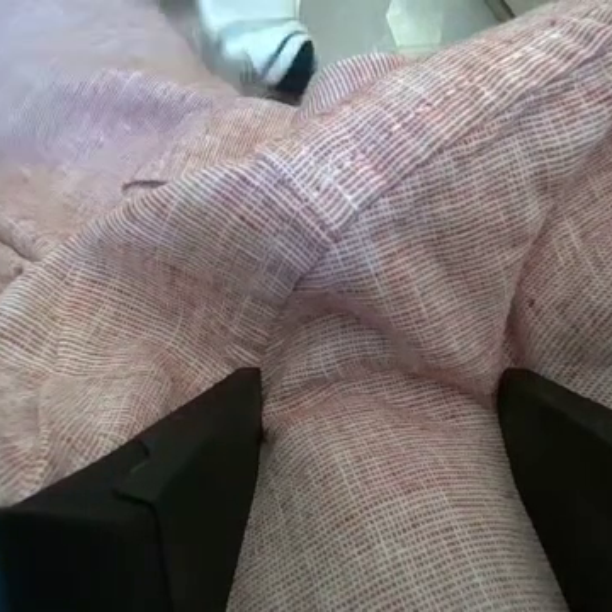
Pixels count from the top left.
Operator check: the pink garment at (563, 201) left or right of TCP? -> For alignment with the pink garment at (563, 201), the direction of travel is right.
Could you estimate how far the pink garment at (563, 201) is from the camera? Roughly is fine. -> Relative to the camera, the pink garment at (563, 201) sits at a depth of 10 centimeters.
